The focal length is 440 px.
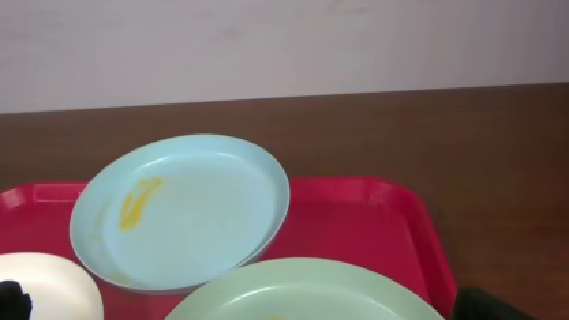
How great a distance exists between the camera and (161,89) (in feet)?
2.03

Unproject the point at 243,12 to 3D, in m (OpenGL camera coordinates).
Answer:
(-0.054, 0.191, -0.563)

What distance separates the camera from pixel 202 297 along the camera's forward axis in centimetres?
29.4

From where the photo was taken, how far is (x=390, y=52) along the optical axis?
1.932ft

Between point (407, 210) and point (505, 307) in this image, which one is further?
point (407, 210)

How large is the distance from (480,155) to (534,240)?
0.411 ft

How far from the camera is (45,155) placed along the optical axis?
51.5 cm

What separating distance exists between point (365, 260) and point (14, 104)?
0.58 m

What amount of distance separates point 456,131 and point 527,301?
237mm

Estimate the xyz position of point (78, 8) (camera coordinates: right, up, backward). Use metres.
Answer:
(-0.276, 0.203, -0.559)

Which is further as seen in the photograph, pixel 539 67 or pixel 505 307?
pixel 539 67

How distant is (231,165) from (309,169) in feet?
0.26

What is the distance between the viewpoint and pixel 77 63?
598 mm

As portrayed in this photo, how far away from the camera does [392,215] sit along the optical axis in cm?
38.8

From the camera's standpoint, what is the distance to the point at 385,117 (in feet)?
1.79

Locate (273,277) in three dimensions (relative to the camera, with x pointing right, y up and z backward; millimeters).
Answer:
(-8, -82, -313)

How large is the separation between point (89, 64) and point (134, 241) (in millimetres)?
341

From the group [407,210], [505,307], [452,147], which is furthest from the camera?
[452,147]

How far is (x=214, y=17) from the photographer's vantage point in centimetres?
56.5

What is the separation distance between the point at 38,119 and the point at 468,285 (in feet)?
1.91

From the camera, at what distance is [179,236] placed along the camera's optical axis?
1.228 ft

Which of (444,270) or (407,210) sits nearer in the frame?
(444,270)

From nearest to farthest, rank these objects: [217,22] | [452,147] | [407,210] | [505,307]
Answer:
[505,307]
[407,210]
[452,147]
[217,22]
